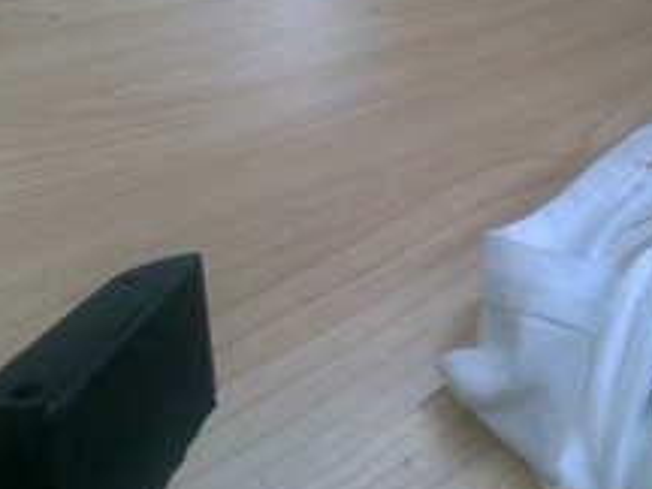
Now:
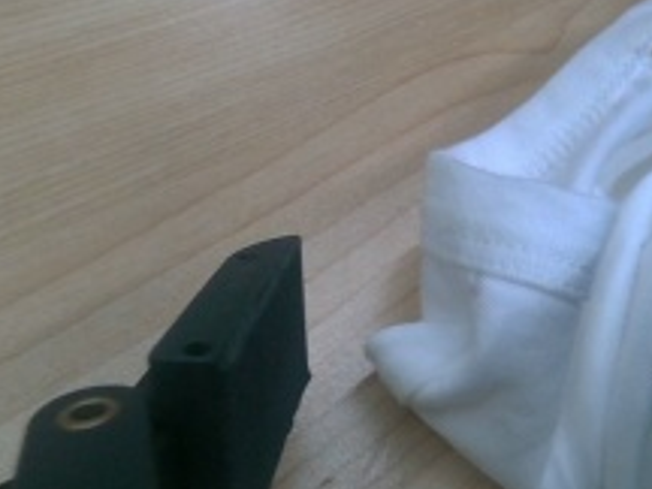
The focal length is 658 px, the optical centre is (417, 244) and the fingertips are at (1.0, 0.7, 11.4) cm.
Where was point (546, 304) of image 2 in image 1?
[564, 334]
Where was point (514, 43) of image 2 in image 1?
[550, 150]
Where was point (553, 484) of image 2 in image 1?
[569, 464]
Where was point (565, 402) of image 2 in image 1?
[579, 405]
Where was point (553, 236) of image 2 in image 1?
[572, 289]
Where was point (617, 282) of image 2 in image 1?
[619, 325]
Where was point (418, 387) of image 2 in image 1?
[474, 392]
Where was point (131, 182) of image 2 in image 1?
[270, 247]
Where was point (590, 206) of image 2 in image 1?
[596, 270]
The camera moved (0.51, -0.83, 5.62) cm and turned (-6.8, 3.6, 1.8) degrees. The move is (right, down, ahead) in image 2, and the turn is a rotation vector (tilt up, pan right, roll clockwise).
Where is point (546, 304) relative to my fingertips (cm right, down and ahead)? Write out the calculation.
In image 1: (564, 334)
Lens distortion: small
With the camera's turn undone = (564, 334) rotated by (6.8, -3.6, -1.8) degrees = (522, 251)
Disparity in y = 251 - 304 = -53 px
Pixels from centre = 251 - 244 = 7 px
Depth = (focal length * move down - pixels from centre * move ahead) / disparity = (658 * (-0.83) - 7 * 5.62) / (-53) = (-546.14 - 39.34) / (-53) = -585.48 / (-53) = 11.0 cm
Right of the camera = (x - centre x) * depth / focal length = (546 - 417) * 11.0 / 658 = 2.2 cm
Down from the camera = (y - centre y) * depth / focal length = (304 - 244) * 11.0 / 658 = 1.0 cm
Offset = (right, down, depth) - fingertips = (2.2, 1.0, 11.0) - (1.0, 0.7, 11.4) = (1.2, 0.3, -0.4) cm
Between the fingers? yes
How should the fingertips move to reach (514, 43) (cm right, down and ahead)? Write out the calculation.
In image 1: (550, 150)
Lens distortion: small
With the camera's turn undone = (550, 150) rotated by (6.8, -3.6, -1.8) degrees = (506, 66)
Disparity in y = 66 - 43 = 23 px
Pixels from centre = 66 - 244 = -178 px
Depth = (focal length * move down - pixels from centre * move ahead) / disparity = (658 * (-0.83) - (-178) * 5.62) / 23 = (-546.14 - (-1000.36)) / 23 = 454.22 / 23 = 19.7 cm
Right of the camera = (x - centre x) * depth / focal length = (514 - 417) * 19.7 / 658 = 2.9 cm
Down from the camera = (y - centre y) * depth / focal length = (43 - 244) * 19.7 / 658 = -6.0 cm
Offset = (right, down, depth) - fingertips = (2.9, -6.0, 19.7) - (1.0, 0.7, 11.4) = (1.9, -6.7, 8.3) cm
Between the fingers? no
